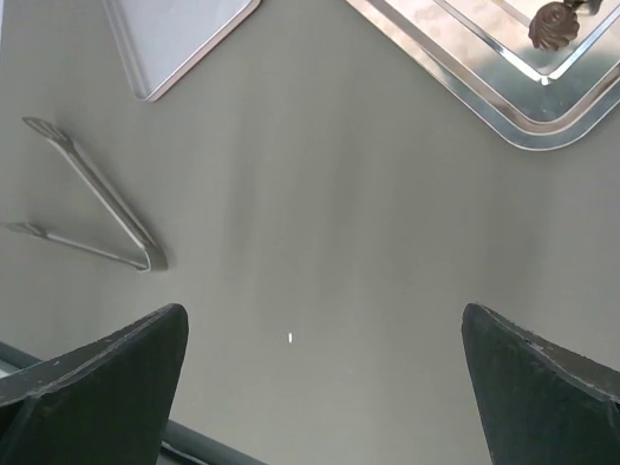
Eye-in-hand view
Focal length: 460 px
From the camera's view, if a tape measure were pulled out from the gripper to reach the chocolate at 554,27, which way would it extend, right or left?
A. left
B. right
B
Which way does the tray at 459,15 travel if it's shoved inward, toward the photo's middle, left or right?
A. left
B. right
A
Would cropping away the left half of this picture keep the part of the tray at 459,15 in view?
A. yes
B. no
A
